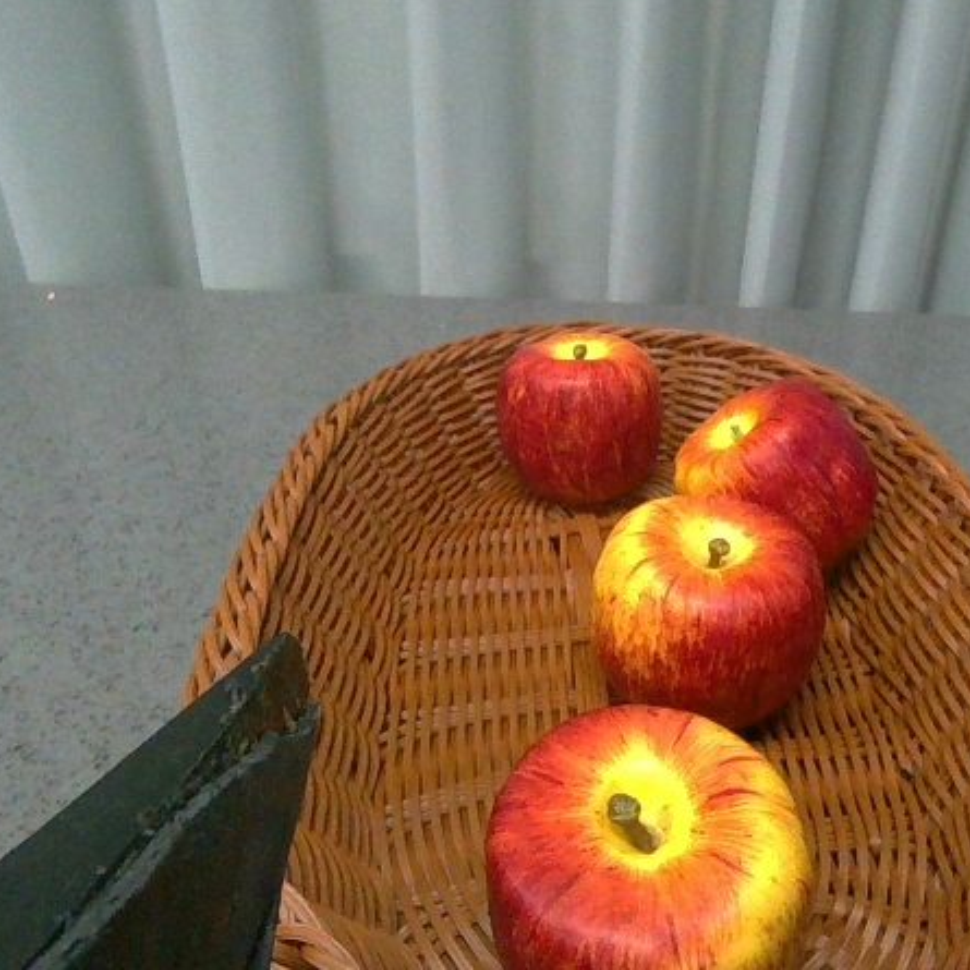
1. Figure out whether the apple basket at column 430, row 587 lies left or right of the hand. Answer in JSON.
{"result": "left"}
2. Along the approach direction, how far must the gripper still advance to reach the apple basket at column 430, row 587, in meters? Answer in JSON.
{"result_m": 0.188}
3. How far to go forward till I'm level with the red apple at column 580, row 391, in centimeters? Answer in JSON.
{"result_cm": 23.0}
